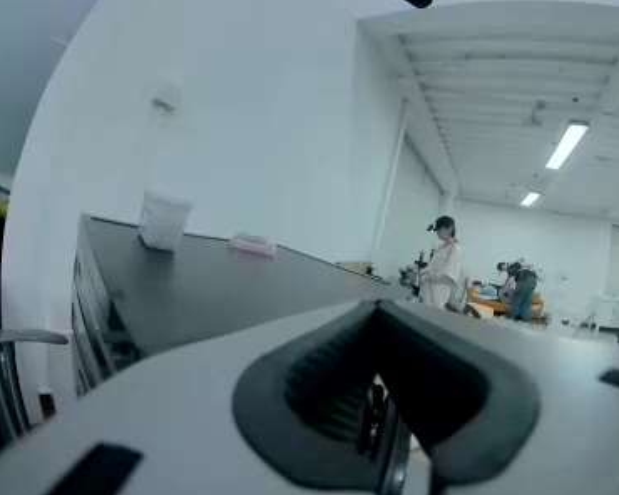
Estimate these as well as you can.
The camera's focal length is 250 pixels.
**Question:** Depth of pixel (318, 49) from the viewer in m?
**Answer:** approximately 1.09 m

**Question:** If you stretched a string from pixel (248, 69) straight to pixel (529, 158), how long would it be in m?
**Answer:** approximately 3.77 m

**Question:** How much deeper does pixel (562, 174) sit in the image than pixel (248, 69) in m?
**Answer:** approximately 1.66 m

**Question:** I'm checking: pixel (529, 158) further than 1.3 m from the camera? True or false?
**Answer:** true

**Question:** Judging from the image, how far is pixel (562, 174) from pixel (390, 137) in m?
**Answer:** approximately 3.19 m

